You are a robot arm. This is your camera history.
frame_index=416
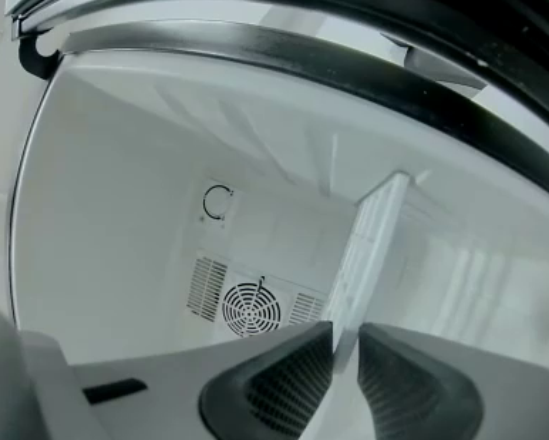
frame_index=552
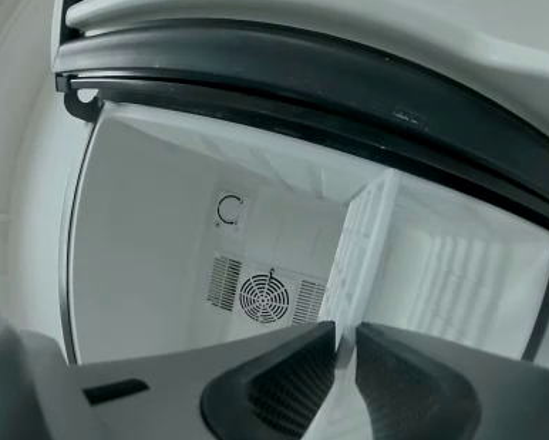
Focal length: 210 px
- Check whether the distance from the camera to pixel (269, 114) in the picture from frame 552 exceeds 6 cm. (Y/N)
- Y.
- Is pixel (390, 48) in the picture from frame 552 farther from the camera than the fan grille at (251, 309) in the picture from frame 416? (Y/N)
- N.
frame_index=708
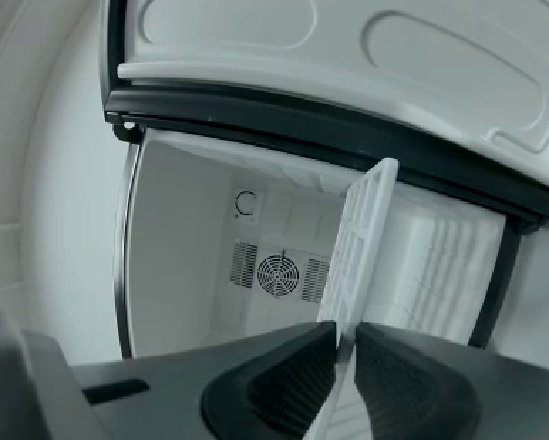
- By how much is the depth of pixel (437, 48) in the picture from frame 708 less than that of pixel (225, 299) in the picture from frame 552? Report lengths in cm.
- 28.8 cm.
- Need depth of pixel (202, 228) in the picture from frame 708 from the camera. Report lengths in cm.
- 38.8 cm.
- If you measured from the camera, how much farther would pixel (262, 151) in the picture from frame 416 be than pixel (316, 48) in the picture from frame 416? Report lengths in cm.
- 8.3 cm.
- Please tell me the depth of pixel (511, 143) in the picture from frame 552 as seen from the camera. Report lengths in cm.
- 5.1 cm.
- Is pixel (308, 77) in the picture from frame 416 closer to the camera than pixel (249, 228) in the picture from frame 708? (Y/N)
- Y.
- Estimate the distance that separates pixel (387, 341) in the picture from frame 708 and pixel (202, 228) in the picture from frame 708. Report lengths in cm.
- 35.7 cm.
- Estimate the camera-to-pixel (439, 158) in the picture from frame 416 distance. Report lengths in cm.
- 7.0 cm.
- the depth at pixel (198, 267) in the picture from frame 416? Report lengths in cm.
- 31.4 cm.
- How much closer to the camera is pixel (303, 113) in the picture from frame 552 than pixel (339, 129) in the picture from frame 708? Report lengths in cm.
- 4.0 cm.
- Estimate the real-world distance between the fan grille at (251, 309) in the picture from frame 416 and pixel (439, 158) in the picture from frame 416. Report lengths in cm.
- 28.9 cm.
